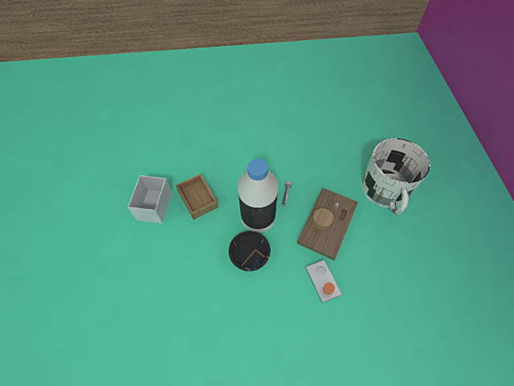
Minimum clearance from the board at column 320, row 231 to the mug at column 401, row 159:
0.03 metres
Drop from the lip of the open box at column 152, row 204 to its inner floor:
0.05 metres
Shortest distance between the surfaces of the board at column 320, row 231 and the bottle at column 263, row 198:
0.05 metres
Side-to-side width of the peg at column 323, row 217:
0.04 metres
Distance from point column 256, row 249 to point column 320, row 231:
0.12 metres
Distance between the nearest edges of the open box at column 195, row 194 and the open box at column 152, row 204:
0.01 metres
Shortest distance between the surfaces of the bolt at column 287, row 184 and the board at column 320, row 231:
0.05 metres
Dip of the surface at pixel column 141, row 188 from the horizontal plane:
90 deg
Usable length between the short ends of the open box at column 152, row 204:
0.06 metres
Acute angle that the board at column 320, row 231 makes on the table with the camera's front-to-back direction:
28 deg
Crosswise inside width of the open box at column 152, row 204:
0.05 metres
